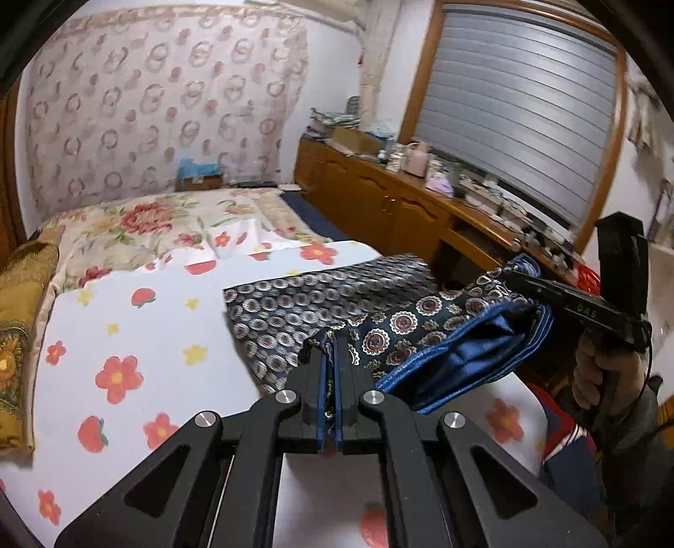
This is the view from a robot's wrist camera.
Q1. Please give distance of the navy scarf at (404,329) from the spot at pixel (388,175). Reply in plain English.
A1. The real-world distance between the navy scarf at (404,329) and the spot at pixel (388,175) is approximately 147.2 centimeters.

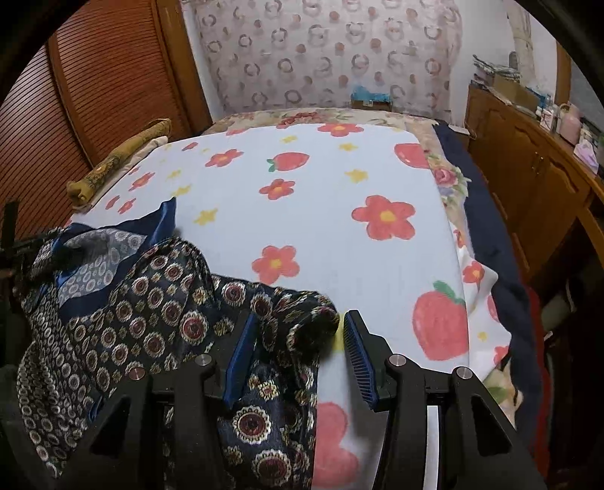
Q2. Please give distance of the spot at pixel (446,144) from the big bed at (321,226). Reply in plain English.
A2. The real-world distance between the spot at pixel (446,144) and the big bed at (321,226) is approximately 109.4 centimeters.

